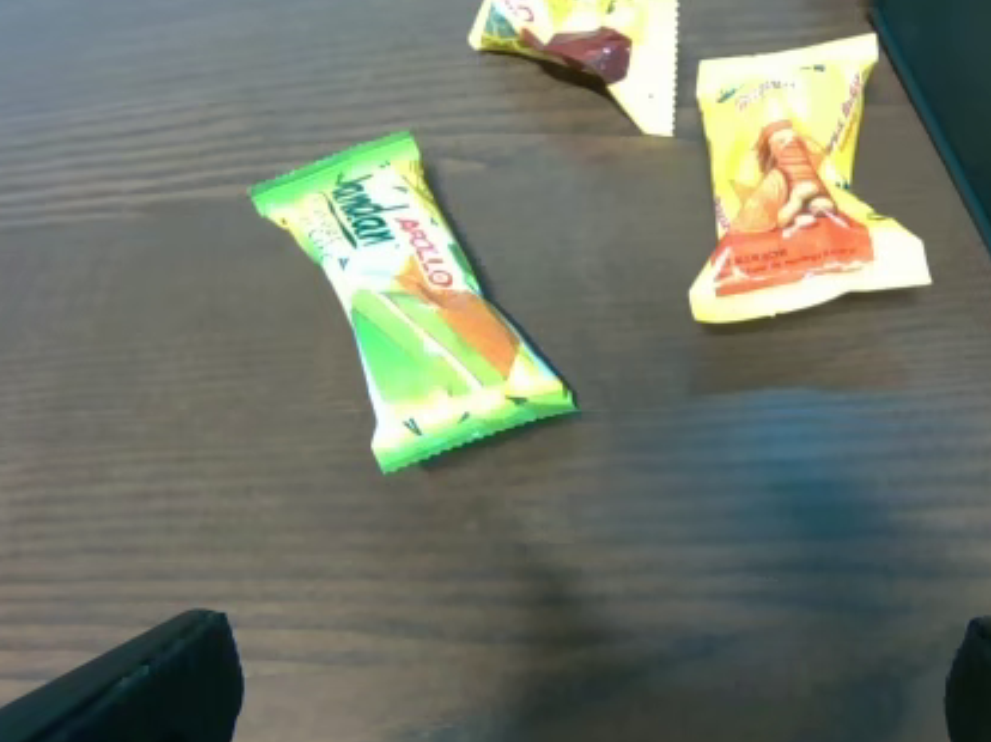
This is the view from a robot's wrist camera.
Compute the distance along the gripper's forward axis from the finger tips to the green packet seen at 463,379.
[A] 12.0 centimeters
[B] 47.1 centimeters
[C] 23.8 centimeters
A
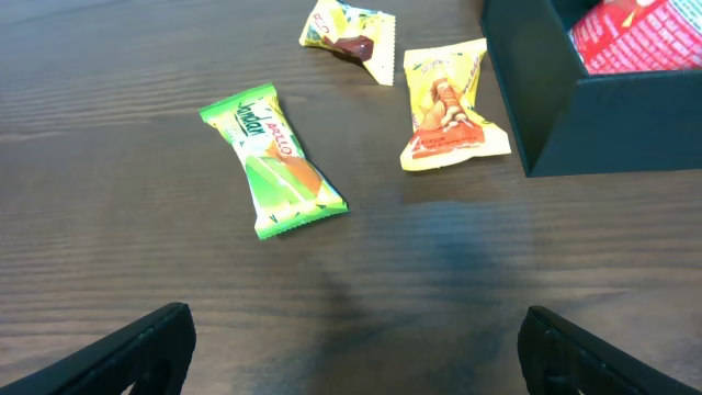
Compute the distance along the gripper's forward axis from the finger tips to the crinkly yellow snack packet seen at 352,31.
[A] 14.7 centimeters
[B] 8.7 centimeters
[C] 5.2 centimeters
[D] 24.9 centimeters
D
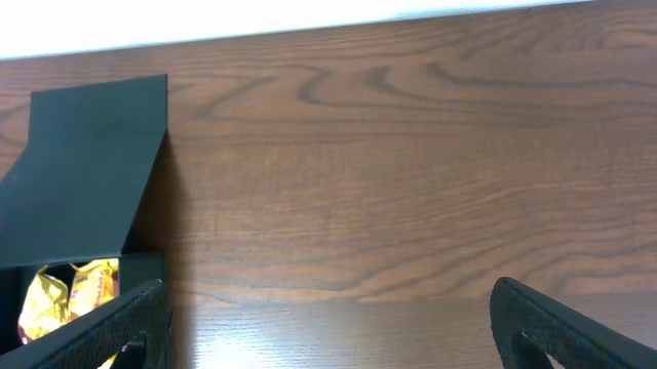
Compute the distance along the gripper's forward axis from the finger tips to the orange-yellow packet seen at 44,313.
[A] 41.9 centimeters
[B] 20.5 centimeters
B
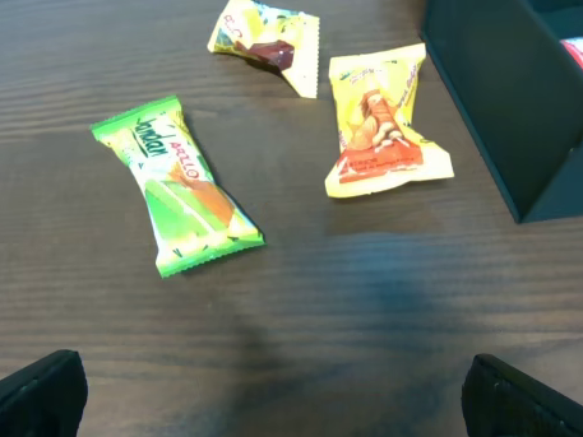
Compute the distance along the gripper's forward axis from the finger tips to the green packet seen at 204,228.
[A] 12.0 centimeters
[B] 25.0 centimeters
A
